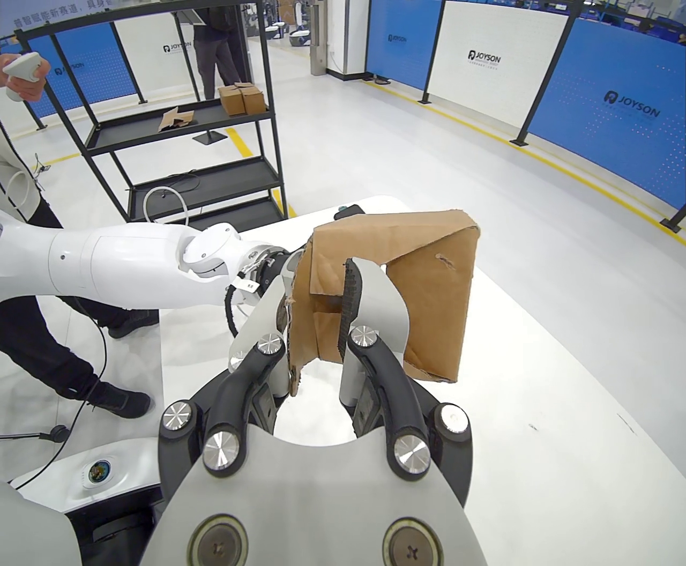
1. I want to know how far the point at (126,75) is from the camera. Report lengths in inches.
Approximately 121.9 in.
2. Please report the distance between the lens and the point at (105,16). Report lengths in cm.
Approximately 71.7 cm.
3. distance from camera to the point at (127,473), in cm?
Approximately 57.9 cm.
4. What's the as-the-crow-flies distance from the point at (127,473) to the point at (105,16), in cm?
Approximately 129.5 cm.
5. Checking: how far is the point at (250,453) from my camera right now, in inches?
Approximately 2.4 in.
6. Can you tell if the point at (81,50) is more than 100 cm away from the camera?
Yes.
